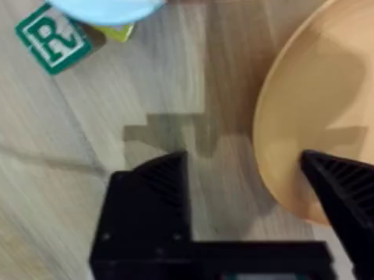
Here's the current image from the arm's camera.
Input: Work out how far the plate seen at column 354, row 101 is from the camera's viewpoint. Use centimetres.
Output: Approx. 20 cm
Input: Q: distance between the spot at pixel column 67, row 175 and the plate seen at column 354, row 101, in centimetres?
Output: Approx. 22 cm
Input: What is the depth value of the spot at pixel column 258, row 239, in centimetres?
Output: Approx. 24 cm
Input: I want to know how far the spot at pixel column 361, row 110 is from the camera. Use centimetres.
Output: Approx. 20 cm
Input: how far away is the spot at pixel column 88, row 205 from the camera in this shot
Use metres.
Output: Approx. 0.22 m
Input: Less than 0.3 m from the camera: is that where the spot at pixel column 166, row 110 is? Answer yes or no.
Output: Yes
